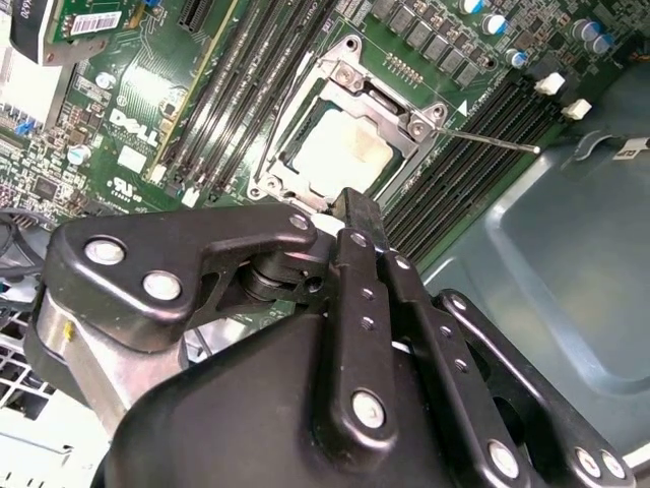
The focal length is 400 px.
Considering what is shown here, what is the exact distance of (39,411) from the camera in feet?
0.757

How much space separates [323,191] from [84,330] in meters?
0.167

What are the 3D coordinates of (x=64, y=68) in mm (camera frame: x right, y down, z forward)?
(-124, -83, 190)

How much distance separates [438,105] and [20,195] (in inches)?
9.52

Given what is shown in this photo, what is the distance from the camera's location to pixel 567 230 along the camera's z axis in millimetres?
187

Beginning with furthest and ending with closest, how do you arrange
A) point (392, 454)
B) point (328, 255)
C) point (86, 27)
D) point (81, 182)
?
point (81, 182) → point (86, 27) → point (328, 255) → point (392, 454)

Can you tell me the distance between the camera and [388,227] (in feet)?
0.796

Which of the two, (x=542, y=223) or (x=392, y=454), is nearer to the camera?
(x=392, y=454)

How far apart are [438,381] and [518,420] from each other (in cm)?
3.2

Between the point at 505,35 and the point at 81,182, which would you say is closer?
the point at 505,35

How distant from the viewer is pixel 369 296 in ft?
0.311

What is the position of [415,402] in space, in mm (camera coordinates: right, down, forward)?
(18, 31, 78)

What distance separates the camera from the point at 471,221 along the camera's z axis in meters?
0.243

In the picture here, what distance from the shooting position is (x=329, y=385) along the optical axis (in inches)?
2.57

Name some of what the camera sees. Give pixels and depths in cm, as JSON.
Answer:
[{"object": "cpu", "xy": [340, 153], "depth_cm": 21.2}]

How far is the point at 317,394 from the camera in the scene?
68 millimetres

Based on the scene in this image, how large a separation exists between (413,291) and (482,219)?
0.482ft

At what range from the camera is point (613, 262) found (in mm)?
159
